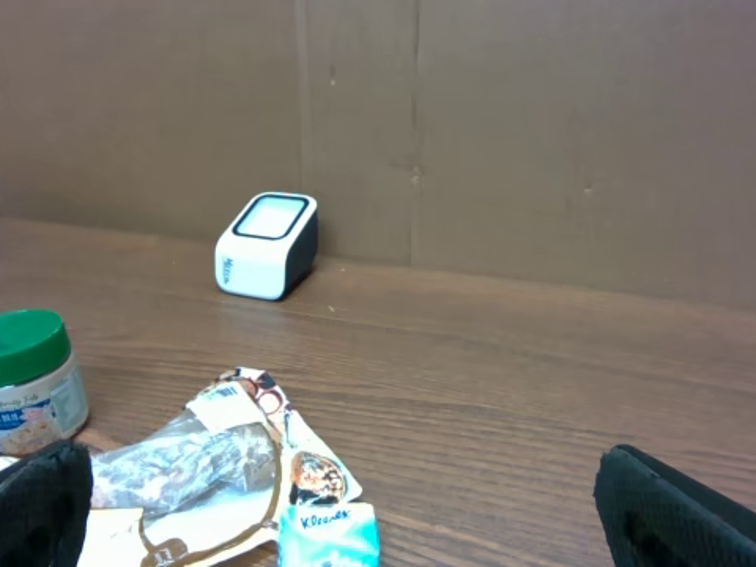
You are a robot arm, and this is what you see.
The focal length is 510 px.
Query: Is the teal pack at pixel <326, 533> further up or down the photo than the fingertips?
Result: down
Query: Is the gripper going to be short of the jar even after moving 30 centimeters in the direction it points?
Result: no
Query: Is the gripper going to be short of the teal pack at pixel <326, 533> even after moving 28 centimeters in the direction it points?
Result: no
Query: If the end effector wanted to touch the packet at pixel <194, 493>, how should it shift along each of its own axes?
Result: left 9.7 centimeters, down 16.9 centimeters, forward 15.0 centimeters
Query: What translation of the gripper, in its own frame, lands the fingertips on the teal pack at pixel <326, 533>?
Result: left 1.6 centimeters, down 15.9 centimeters, forward 11.6 centimeters
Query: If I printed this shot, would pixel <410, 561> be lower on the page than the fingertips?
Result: yes
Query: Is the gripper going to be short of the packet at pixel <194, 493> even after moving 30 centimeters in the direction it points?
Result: no
